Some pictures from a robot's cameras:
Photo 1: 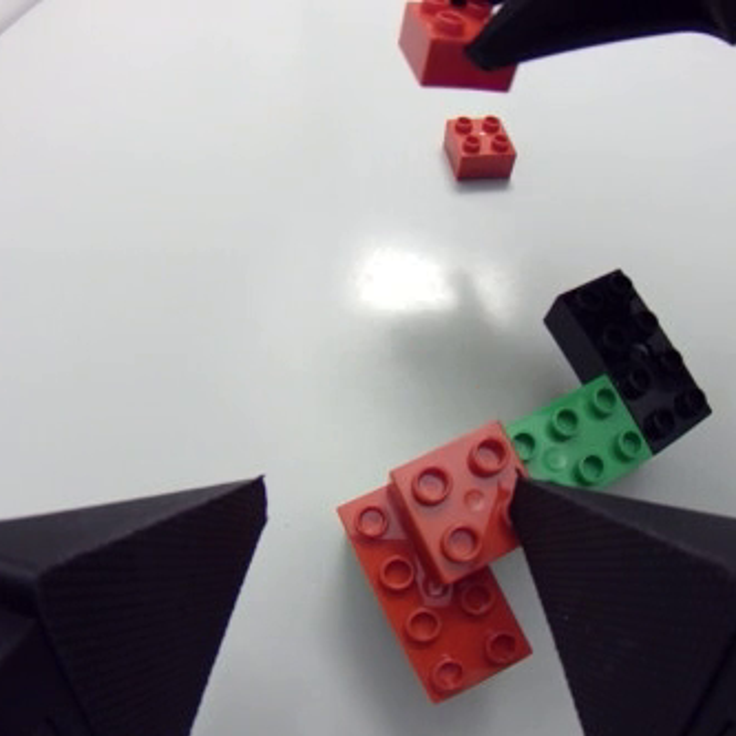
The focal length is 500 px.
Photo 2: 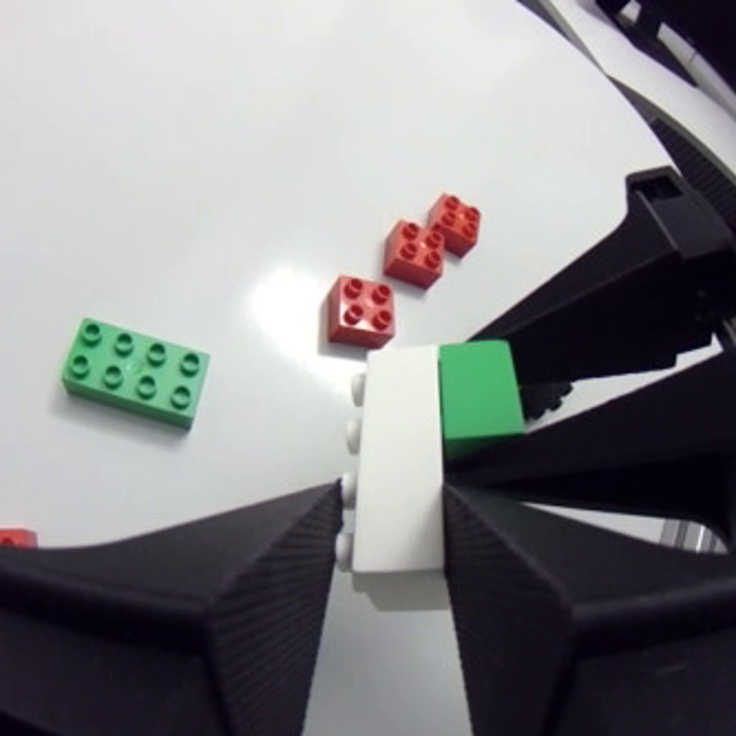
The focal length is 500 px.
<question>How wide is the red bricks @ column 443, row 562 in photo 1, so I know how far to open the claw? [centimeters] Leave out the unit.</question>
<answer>3.1</answer>
